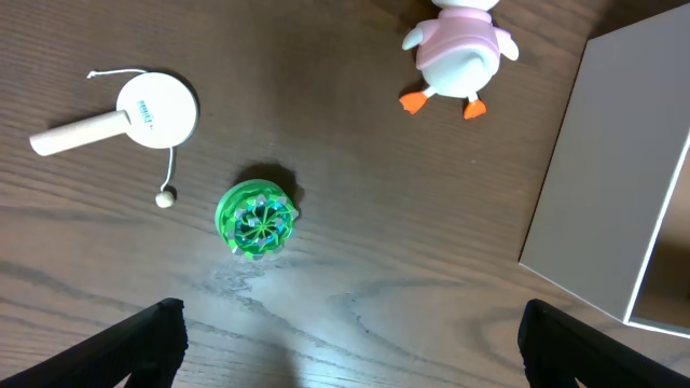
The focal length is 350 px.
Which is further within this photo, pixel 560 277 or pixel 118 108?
pixel 560 277

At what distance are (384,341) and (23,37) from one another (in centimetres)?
33.5

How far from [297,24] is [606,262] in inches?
10.32

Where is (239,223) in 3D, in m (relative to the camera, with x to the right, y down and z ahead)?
(-0.070, 0.018, 0.224)

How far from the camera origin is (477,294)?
29.4 cm

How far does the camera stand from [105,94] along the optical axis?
0.237 metres

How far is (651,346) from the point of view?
324 mm

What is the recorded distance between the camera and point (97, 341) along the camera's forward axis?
69 millimetres

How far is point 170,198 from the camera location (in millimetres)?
248

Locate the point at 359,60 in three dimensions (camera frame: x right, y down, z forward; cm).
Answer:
(0.8, -9.8, 25.5)

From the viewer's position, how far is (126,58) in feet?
0.774

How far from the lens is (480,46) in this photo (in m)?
0.213

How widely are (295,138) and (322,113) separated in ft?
0.088

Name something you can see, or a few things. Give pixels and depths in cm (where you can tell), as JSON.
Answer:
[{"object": "beaded string", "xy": [141, 113]}, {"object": "container", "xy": [613, 164], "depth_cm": 23.1}]

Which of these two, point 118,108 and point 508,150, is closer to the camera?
point 118,108

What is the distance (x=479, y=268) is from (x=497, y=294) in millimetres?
30

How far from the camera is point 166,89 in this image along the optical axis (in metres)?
0.235

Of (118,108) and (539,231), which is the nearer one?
(118,108)
